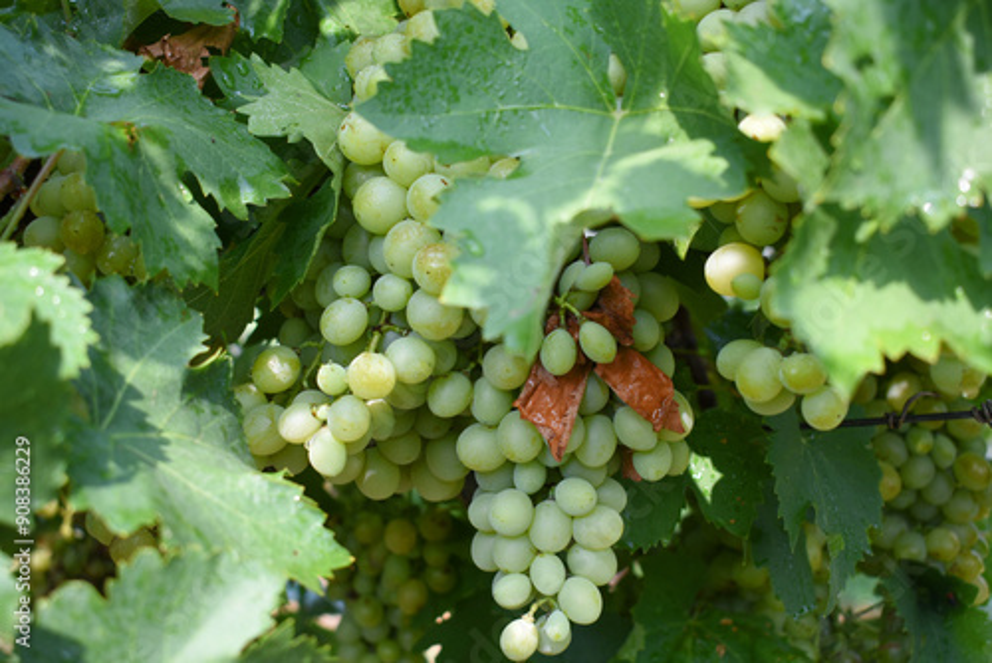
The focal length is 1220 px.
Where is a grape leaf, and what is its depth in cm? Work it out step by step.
Position in the image: (181, 445)
Edges: (94, 290), (308, 584)
Size in the image = sqrt((308 - 94)**2 + (584 - 290)**2) = 364 px
Actual size ~ 14.1 cm
Depth = focal length * actual size / size in the image = 1220 * 14.1 / 364 = 47.3 cm
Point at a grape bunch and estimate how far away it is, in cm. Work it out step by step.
Position in the image: (78, 227)
Edges: (46, 181), (139, 278)
Size in the image = sqrt((139 - 46)**2 + (278 - 181)**2) = 134 px
Actual size ~ 6.2 cm
Depth = focal length * actual size / size in the image = 1220 * 6.2 / 134 = 56.4 cm
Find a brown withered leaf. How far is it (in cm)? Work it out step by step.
Position in the image: (554, 403)
Edges: (552, 455), (576, 362)
Size in the image = sqrt((576 - 552)**2 + (455 - 362)**2) = 96 px
Actual size ~ 4.1 cm
Depth = focal length * actual size / size in the image = 1220 * 4.1 / 96 = 52.1 cm
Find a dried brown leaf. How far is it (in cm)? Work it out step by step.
Position in the image: (643, 388)
Edges: (614, 360), (683, 429)
Size in the image = sqrt((683 - 614)**2 + (429 - 360)**2) = 98 px
Actual size ~ 4.1 cm
Depth = focal length * actual size / size in the image = 1220 * 4.1 / 98 = 51.0 cm
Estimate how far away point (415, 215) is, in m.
0.530
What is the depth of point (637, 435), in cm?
52.0
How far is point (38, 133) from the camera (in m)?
0.492
